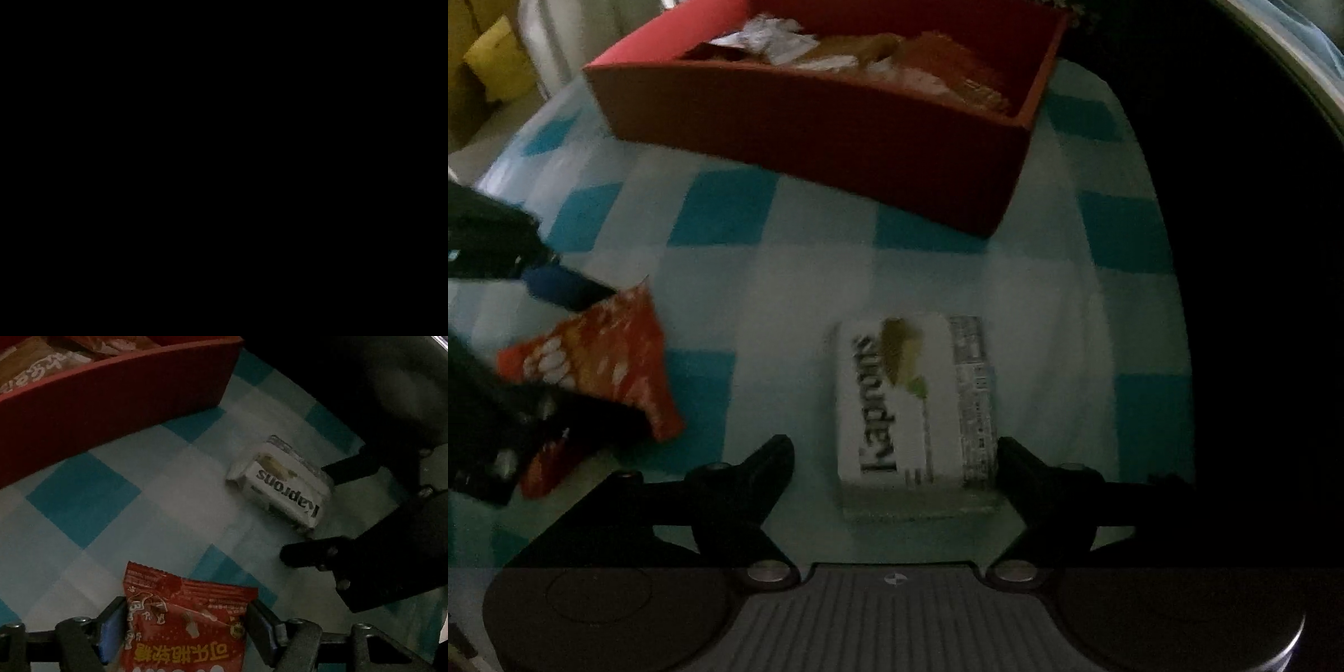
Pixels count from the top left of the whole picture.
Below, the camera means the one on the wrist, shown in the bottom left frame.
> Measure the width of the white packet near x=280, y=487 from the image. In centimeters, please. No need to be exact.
7 cm
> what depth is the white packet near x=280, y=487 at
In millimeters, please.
200 mm
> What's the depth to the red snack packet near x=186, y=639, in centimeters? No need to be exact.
13 cm
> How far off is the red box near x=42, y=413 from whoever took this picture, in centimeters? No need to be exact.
15 cm
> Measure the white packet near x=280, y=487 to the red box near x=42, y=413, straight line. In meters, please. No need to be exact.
0.16 m
